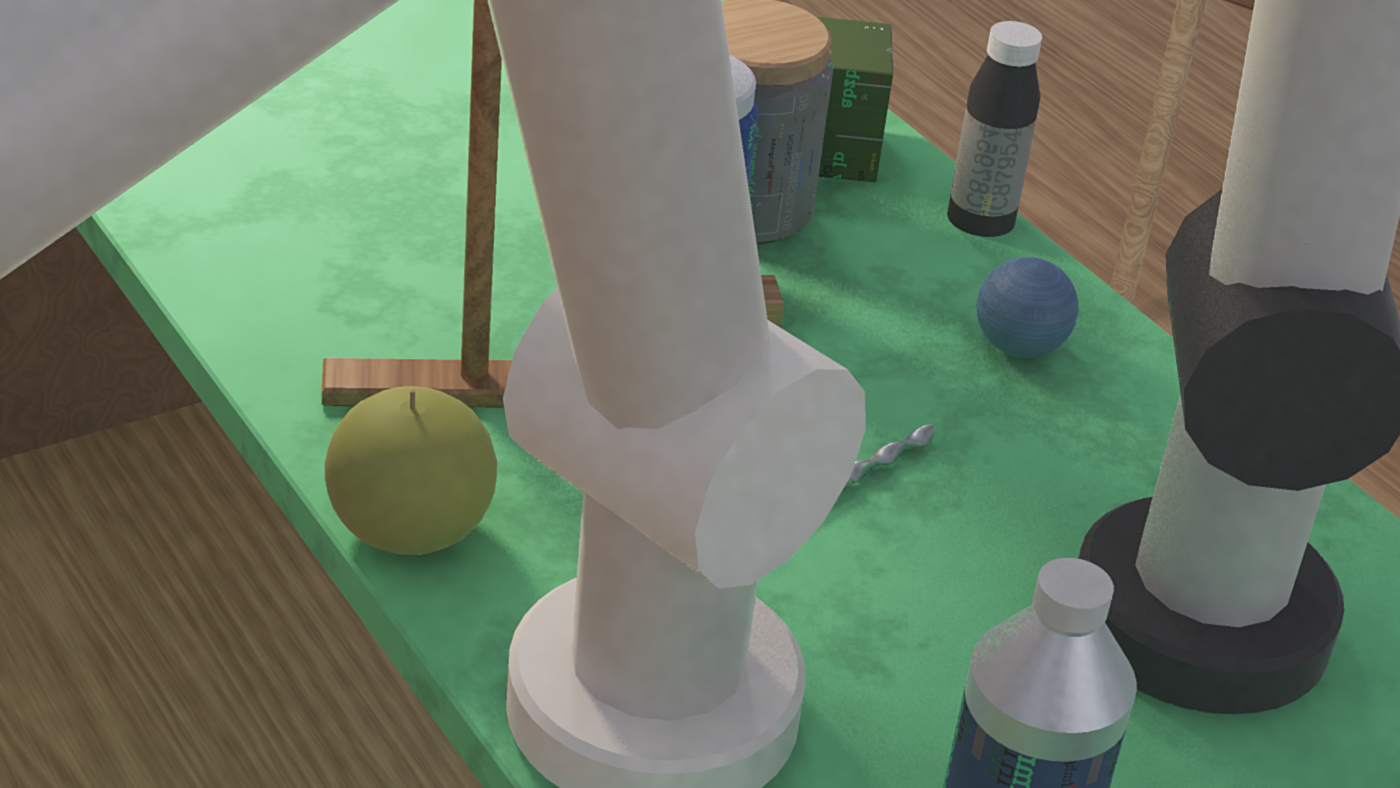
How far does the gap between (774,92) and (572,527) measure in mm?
301

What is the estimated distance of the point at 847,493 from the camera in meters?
1.229

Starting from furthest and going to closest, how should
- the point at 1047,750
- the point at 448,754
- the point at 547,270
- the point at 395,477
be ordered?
1. the point at 448,754
2. the point at 547,270
3. the point at 395,477
4. the point at 1047,750

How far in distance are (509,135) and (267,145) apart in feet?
0.489

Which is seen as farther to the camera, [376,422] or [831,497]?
[376,422]

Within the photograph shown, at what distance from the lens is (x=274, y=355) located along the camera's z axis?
1280mm

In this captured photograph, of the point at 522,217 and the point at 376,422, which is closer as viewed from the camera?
the point at 376,422

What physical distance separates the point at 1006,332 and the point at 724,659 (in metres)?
0.354

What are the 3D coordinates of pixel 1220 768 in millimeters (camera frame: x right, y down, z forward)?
(240, 173, 1094)

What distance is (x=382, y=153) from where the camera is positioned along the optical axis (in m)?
1.451

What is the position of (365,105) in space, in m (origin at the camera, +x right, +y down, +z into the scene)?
(-0.211, -0.182, 1.494)

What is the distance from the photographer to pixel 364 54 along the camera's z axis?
1545 mm

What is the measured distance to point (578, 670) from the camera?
1051mm

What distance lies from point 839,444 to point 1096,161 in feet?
6.641

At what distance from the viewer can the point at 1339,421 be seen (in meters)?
1.024

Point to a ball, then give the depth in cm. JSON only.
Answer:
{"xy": [1027, 307], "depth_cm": 130.1}

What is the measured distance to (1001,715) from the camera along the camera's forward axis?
950mm

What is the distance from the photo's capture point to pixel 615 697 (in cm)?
103.7
